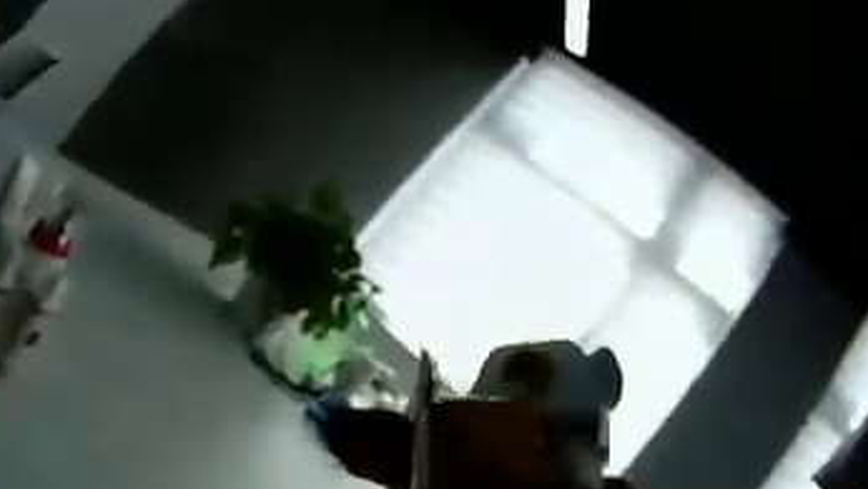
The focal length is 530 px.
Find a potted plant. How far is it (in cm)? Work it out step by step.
Location: (299, 249)
Endpoints: (261, 199), (340, 358)
Size in pixels = √((340 − 261)² + (358 − 199)²) = 178 px
True size ≈ 43.2 cm
Depth = focal length × true size / size in pixels = 530 × 43.2 / 178 = 128.6 cm
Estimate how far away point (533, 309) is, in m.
2.557
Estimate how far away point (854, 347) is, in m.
2.139
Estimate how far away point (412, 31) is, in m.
2.961
